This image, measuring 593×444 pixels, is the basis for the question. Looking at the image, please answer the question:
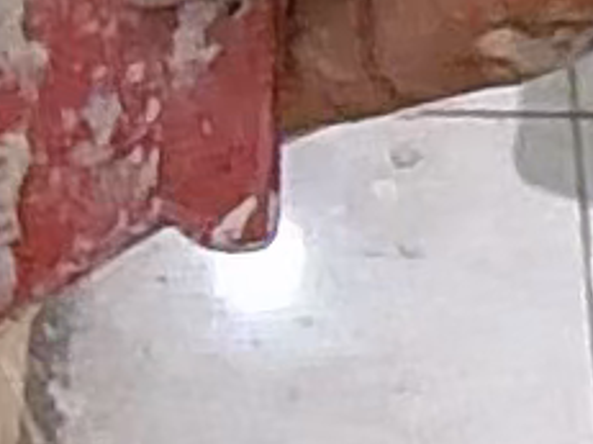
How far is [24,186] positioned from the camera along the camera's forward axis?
0.322m

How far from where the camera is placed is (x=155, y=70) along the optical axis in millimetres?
314

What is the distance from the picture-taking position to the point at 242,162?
11.53 inches

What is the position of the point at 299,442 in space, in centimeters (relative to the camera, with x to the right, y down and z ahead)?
(0.1, 12.3, 86.4)

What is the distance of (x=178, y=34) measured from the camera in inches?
12.36

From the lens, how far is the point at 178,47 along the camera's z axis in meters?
0.313

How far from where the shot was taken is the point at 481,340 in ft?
2.929

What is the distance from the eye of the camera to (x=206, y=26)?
0.312 metres

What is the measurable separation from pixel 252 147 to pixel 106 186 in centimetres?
3.4

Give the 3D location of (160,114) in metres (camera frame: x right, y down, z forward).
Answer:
(-0.027, -0.022, 0.309)

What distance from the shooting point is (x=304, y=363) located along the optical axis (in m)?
0.885

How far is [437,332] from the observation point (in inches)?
35.22

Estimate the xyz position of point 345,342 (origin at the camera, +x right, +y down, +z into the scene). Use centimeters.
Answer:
(2.8, 6.9, 89.1)

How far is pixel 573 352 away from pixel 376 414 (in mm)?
118
